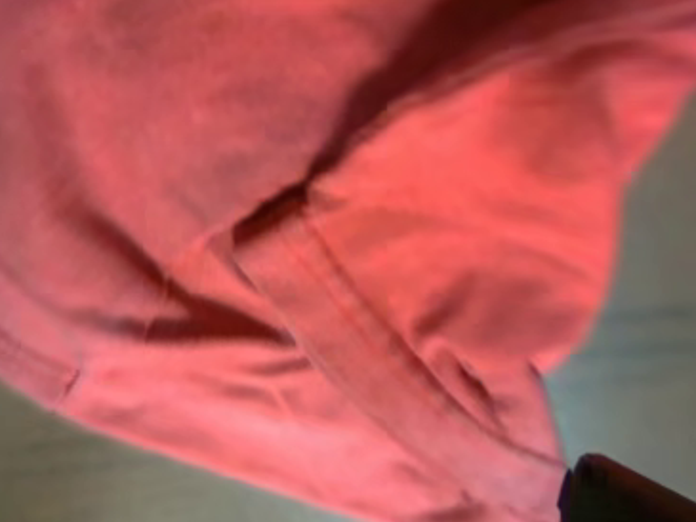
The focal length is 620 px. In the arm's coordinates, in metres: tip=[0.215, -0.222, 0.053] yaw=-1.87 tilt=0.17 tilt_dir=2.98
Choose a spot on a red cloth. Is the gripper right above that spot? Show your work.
Red cloth: at (208, 166)
Spot straight below the gripper: (260, 264)
Error right in the image ≈ -0.011 m
Error up in the image ≈ 0.024 m
Image right, in the arm's axes = (cos(yaw), sin(yaw)) = (cos(-1.87), sin(-1.87)) = (-0.295, -0.956)
Image up, in the arm's axes = (-sin(yaw), cos(yaw)) = (0.956, -0.295)
Move = error right × image right + error up × image up = -0.011 × (-0.295, -0.956) + 0.024 × (0.956, -0.295) = (0.026, 0.003) m
Target = tip + move = (0.215, -0.222) + (0.026, 0.003) = (0.241, -0.219) m
Length of the move = √(0.026² + 0.003²) = 0.026 m
Lined up (within 0.02 m)? 0.026 ≥ 0.02, so no
